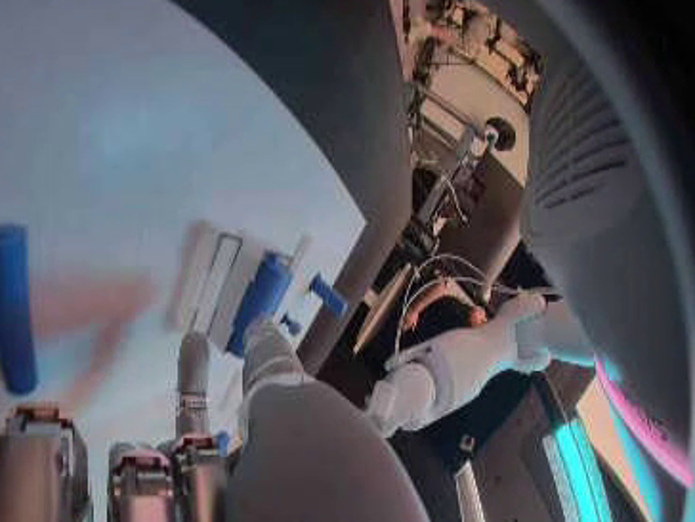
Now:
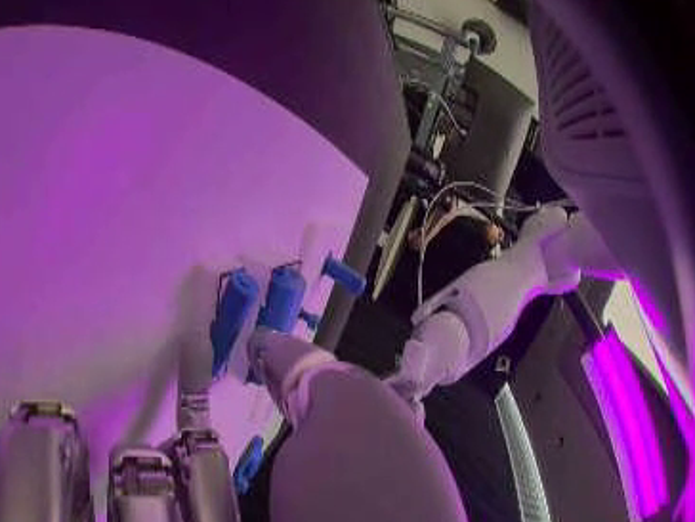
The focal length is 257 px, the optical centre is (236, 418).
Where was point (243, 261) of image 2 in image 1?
[241, 233]
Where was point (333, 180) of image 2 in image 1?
[332, 207]
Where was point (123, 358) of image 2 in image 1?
[125, 269]
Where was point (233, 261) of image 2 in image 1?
[233, 229]
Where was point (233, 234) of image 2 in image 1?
[239, 210]
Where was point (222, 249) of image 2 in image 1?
[227, 218]
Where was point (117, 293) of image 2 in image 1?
[137, 208]
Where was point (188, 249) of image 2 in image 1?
[200, 203]
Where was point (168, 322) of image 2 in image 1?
[169, 258]
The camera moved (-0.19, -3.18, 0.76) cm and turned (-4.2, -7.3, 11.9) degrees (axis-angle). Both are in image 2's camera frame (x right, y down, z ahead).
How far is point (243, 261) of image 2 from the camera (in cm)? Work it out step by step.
Same point in image 1: (241, 233)
Lens distortion: too large to triangulate
Estimated depth ≈ 13.1 cm
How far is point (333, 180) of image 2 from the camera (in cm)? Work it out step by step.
Same point in image 1: (332, 207)
Lens distortion: too large to triangulate
Estimated depth ≈ 16.4 cm
